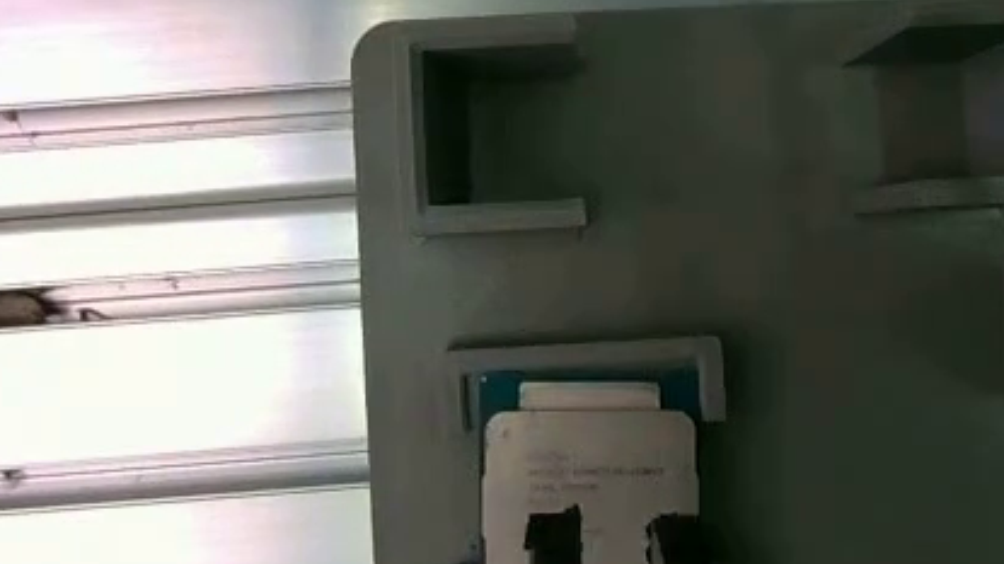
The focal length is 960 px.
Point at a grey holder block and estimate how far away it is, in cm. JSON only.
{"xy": [981, 83], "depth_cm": 20.4}
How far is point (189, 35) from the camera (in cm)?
21.4
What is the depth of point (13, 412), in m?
0.210
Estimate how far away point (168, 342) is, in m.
0.211
